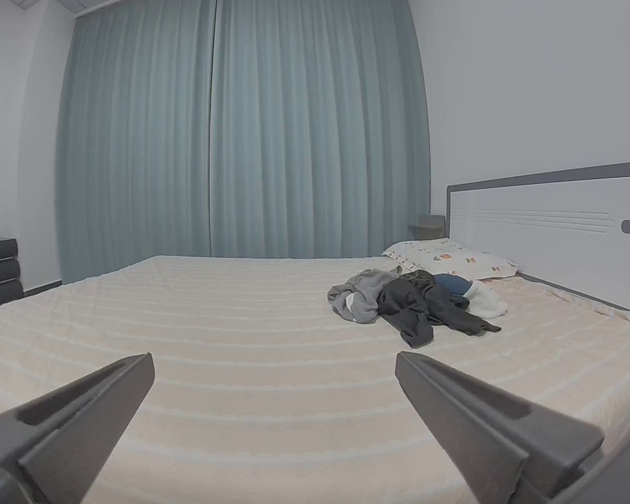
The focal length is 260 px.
please estimate depth for the surface at (313, 188)
In m, please. Reply in plain English.
=> Estimated at 1.90m.
What's the distance from my viewpoint to the surface at (224, 130) in m? Reply in plain English.
=> It's 1.77m away.
If you measured straight from the surface at (78, 235) to the surface at (313, 188) with a ruler, what would you get in m? Reply in plain English.
=> Best guess: 2.16m.
Find the distance between the surface at (78, 235) and the camera. In m, please. Reply in plain English.
=> 1.81m.
Quick one: the surface at (499, 134) nearer the lens than the surface at (61, 65)?
=> Yes.
